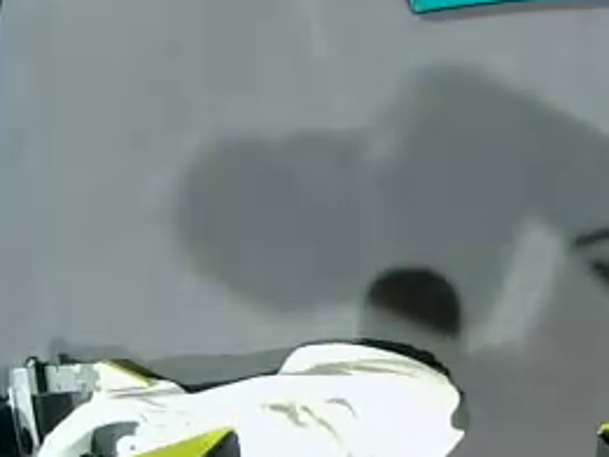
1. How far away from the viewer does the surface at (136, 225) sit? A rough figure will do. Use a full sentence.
The camera is separated from the surface at (136, 225) by 37 cm.
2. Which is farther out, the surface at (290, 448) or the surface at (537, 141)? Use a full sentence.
Between the surface at (290, 448) and the surface at (537, 141), the more distant from the lens is the surface at (537, 141).
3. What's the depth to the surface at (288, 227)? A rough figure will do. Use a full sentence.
The distance between the lens and the surface at (288, 227) is 36 cm.
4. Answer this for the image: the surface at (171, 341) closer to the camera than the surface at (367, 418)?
No.
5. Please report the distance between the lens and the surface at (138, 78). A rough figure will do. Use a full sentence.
Relative to the camera, the surface at (138, 78) sits at a depth of 39 cm.
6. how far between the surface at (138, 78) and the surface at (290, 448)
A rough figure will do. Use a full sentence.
The real-world distance between the surface at (138, 78) and the surface at (290, 448) is approximately 31 cm.
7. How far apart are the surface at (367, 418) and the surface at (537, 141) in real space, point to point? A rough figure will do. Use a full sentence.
The distance of the surface at (367, 418) from the surface at (537, 141) is about 23 cm.
